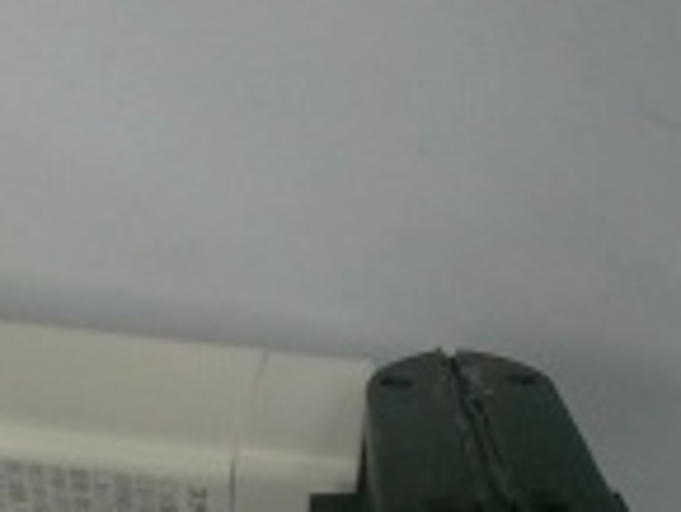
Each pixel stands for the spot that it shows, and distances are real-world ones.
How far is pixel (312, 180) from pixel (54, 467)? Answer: 4.5 centimeters
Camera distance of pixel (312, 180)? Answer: 11.6 centimeters
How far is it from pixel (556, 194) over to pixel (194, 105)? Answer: 4.2 centimeters
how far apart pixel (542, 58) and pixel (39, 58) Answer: 5.7 centimeters
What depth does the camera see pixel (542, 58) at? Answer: 11.5 centimeters
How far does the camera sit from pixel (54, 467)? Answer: 8.8 centimeters
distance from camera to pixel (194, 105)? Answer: 11.8 centimeters
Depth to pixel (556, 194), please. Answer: 11.3 centimeters
